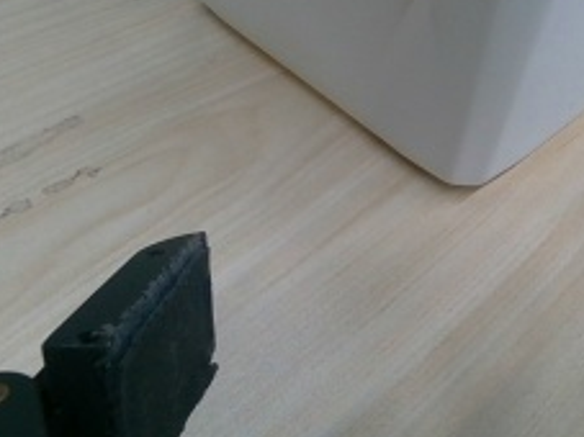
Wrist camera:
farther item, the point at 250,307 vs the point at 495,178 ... the point at 495,178
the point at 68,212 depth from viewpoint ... 185 mm
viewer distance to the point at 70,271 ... 171 mm
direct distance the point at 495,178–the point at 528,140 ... 19 mm
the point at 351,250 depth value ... 170 mm
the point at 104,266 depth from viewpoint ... 171 mm
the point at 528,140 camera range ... 169 mm
